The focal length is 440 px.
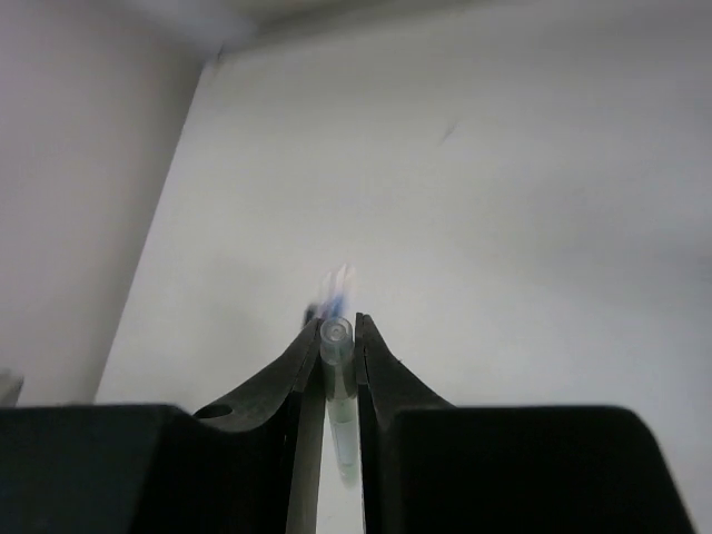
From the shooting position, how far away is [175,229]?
668 mm

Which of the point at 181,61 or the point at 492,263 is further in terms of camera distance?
the point at 181,61

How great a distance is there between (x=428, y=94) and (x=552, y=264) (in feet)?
0.65

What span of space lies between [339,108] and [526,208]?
0.25 meters

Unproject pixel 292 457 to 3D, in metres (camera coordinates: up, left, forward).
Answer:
(-0.030, 0.011, 0.071)

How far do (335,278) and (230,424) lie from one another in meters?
0.36

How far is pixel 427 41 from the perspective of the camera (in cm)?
40.8

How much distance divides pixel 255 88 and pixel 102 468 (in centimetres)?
64.1

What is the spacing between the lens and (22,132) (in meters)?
0.63

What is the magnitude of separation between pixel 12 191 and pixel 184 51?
1.178 ft

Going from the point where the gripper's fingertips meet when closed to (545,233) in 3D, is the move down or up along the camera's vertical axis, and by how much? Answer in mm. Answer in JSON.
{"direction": "up", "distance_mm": 45}

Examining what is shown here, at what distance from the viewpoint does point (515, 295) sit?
30.3cm

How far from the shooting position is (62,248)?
69.5cm

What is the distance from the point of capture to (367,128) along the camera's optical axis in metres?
0.44

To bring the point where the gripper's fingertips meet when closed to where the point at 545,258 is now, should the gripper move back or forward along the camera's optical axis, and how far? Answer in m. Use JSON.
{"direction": "forward", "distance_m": 0.146}

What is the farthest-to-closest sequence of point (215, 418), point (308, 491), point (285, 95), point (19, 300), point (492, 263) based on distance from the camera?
point (19, 300) > point (285, 95) > point (492, 263) > point (308, 491) > point (215, 418)

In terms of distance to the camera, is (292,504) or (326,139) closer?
(292,504)

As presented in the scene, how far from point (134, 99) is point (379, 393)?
80.5cm

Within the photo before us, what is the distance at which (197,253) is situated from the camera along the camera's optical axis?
1.994 feet

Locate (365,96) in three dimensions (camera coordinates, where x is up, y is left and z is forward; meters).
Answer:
(0.178, -0.008, 0.449)

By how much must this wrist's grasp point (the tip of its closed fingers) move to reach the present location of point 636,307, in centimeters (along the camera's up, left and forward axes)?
(-0.3, -16.8, 10.6)

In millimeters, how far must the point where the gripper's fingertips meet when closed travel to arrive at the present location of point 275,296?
336

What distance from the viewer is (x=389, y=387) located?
86 millimetres

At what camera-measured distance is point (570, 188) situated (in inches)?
11.58

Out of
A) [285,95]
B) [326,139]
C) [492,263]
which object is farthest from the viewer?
[285,95]

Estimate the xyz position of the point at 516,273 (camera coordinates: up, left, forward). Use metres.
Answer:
(-0.002, -0.111, 0.307)

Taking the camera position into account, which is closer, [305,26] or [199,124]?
[305,26]
